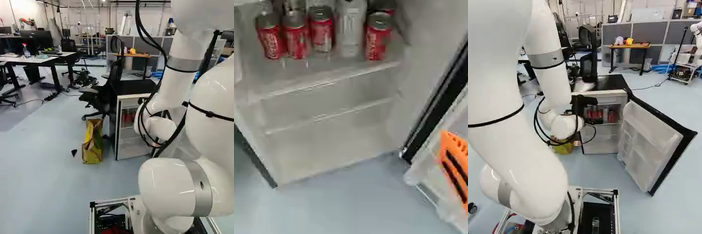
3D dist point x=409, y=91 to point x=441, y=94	13.0 centimeters
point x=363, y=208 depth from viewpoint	85.3 centimeters
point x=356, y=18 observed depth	51.8 centimeters
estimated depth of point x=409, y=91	71.9 centimeters
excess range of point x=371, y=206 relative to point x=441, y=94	26.0 centimeters
